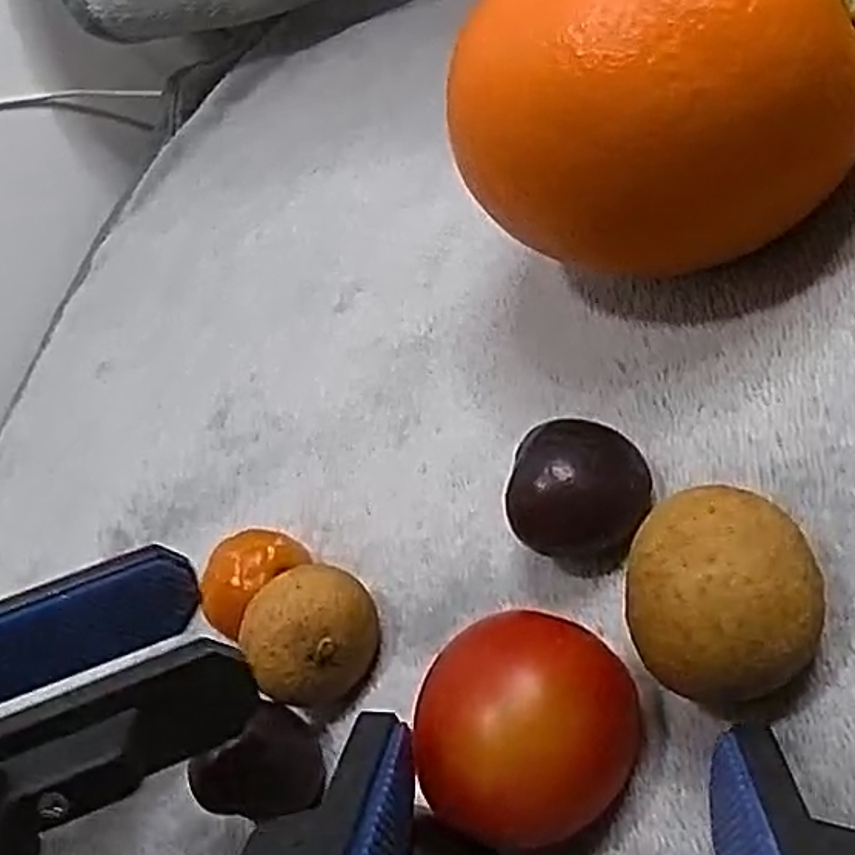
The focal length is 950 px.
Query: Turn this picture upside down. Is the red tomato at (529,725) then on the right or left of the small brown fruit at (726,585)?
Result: Right.
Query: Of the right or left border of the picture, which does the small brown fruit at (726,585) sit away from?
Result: Left.
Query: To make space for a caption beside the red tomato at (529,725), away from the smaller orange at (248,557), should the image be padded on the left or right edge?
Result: Right.
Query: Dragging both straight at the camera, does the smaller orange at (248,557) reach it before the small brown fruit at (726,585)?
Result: No.
